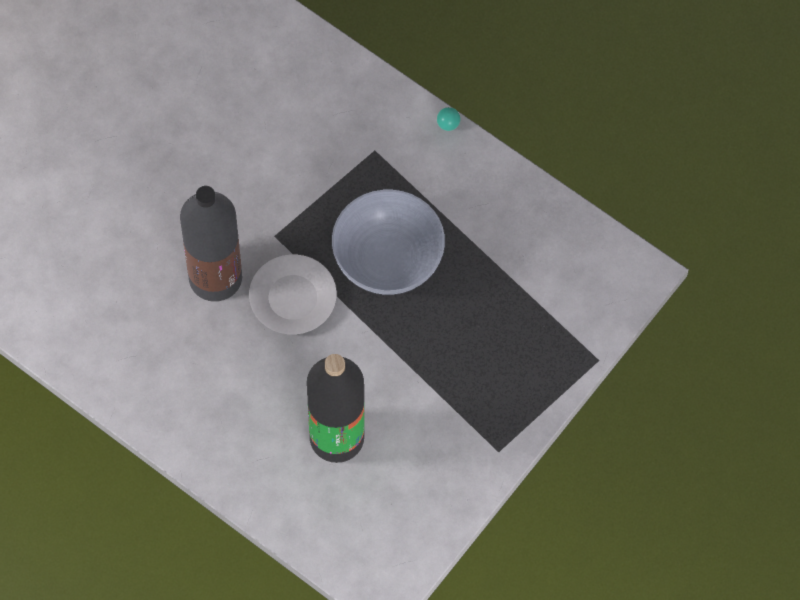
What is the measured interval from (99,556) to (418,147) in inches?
46.95

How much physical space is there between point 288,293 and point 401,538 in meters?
0.458

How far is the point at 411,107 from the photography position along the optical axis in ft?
15.525

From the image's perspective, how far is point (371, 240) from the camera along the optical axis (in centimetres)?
462.6

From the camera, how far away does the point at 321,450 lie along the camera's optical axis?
444.3 cm

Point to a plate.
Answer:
[292, 294]

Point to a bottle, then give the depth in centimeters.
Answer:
(336, 408), 426.0 centimeters

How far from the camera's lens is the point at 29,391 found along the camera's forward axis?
5.537 meters

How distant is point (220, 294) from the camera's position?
456.2 centimetres

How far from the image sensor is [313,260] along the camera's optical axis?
4598 mm

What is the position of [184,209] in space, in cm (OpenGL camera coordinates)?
(-33.6, 14.1, -437.8)

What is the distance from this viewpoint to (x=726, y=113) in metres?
5.801

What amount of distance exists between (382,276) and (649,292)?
17.26 inches

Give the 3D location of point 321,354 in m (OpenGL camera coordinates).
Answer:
(-0.127, -0.088, -4.549)

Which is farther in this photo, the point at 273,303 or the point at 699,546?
the point at 699,546

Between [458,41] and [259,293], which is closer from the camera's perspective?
[259,293]

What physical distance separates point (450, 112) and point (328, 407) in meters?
0.666

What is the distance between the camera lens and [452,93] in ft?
19.073

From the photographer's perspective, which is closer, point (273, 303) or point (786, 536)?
point (273, 303)
